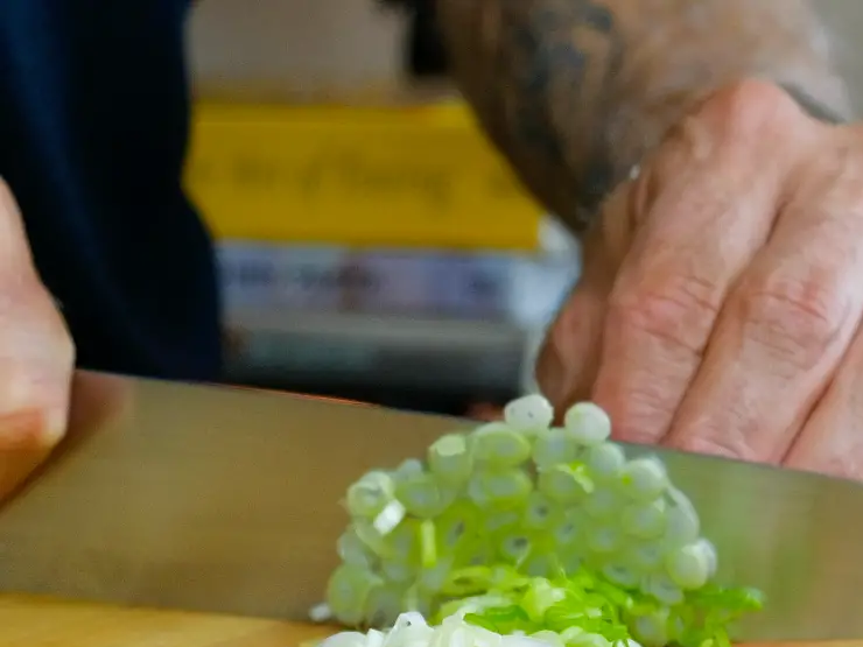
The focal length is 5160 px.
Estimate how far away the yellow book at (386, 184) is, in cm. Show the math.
Opposite edges: (186, 180), (526, 191)
Physical size ≈ 11.5 cm
Size in the image = sqrt((526 - 186)^2 + (191 - 180)^2) = 340 px
Depth = focal length * physical size / size in the image = 5160 * 11.5 / 340 = 174.5 cm
